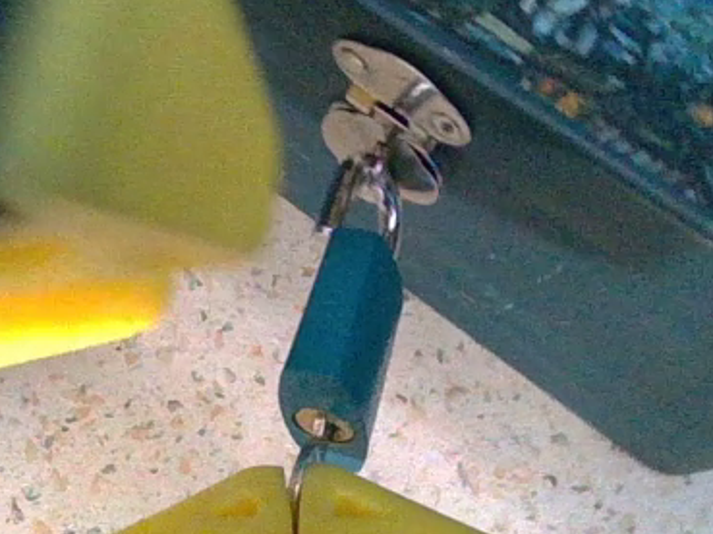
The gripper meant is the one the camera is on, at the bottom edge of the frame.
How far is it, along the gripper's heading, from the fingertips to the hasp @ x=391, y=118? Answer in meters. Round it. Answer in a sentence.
Projected onto the approach axis, the distance from the fingertips to the hasp @ x=391, y=118 comes to 0.04 meters.
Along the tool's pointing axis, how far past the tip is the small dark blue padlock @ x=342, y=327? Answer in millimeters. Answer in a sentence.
The forward distance from the fingertips along the gripper's pointing direction to the small dark blue padlock @ x=342, y=327 is 14 millimeters.
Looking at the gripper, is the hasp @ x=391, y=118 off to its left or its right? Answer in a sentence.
The side of the gripper that the hasp @ x=391, y=118 is on is the right.
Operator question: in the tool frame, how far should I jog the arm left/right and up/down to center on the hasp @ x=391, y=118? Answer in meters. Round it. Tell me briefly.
Shift 0.01 meters right and 0.04 meters up.
